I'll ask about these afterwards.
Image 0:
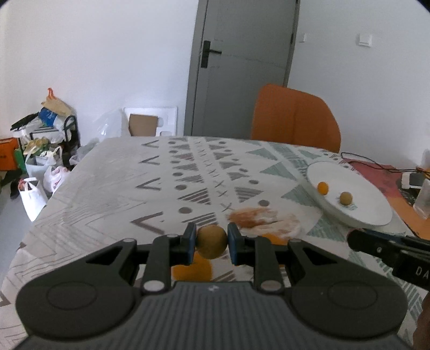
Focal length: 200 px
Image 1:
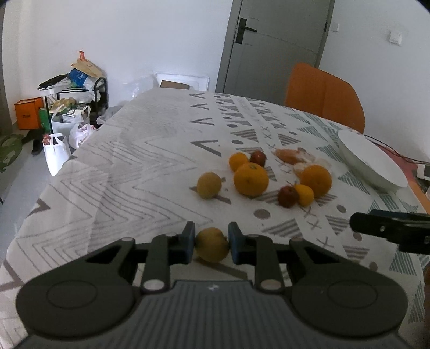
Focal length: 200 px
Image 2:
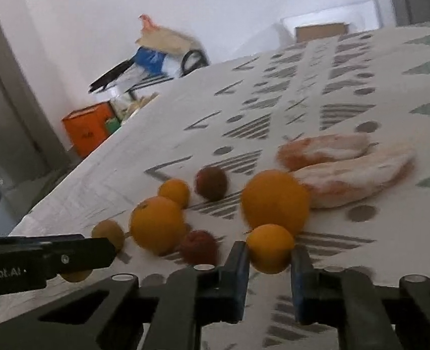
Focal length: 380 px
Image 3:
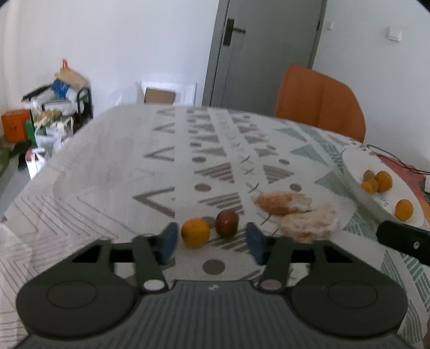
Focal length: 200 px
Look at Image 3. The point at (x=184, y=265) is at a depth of 153 millimetres.
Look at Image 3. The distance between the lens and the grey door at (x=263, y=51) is 1349 millimetres.
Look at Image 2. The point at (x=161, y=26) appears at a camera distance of 2008 millimetres.
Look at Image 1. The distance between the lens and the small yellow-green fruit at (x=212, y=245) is 128 millimetres.
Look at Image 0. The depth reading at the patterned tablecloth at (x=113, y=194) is 285 millimetres.
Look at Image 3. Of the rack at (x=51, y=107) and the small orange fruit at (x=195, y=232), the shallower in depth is the small orange fruit.
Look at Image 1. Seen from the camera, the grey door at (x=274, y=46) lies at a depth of 1382 millimetres.
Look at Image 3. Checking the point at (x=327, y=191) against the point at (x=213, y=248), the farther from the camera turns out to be the point at (x=327, y=191).
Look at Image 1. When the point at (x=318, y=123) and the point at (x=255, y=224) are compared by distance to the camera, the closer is the point at (x=255, y=224).
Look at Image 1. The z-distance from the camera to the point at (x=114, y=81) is 1509 millimetres.
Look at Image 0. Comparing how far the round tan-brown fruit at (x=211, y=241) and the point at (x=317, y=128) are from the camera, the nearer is the round tan-brown fruit at (x=211, y=241).
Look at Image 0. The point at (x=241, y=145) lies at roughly 511 millimetres from the camera.
